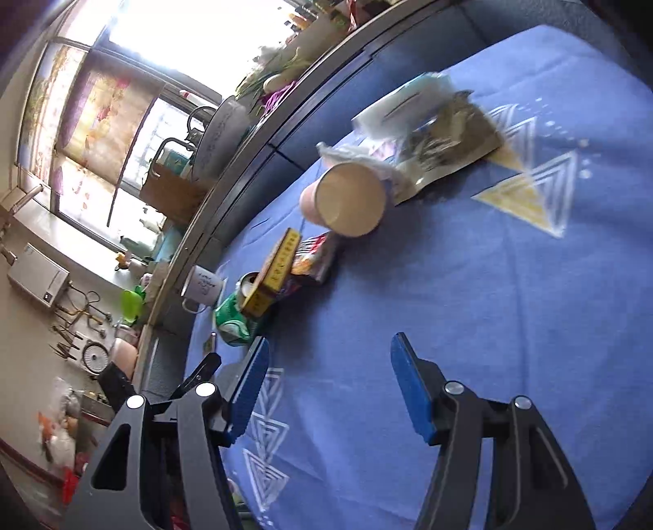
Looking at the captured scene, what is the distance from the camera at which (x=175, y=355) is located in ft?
3.807

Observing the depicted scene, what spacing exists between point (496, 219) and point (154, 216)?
5.649 feet

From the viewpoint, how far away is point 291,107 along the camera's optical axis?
21.66 inches

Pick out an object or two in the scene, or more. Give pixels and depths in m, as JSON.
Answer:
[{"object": "paper cup", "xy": [347, 200], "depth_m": 0.224}]

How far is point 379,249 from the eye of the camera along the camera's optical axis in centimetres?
23.1

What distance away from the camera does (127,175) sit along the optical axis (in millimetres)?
1127

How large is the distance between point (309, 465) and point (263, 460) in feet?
0.284

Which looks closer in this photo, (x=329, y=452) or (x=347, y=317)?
(x=329, y=452)

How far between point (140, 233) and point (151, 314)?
0.669m

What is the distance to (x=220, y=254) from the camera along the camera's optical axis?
31.80 inches

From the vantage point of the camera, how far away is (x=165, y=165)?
1.022 meters

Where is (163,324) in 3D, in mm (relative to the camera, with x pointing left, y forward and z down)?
(912, 1150, 255)

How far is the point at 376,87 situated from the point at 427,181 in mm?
554

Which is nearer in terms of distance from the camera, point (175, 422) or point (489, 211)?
point (175, 422)

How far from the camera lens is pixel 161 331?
1.158 metres

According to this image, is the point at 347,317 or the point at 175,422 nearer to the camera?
the point at 175,422

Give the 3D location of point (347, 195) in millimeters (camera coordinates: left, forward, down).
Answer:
(-18, 222, -76)

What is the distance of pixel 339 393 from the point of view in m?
0.198
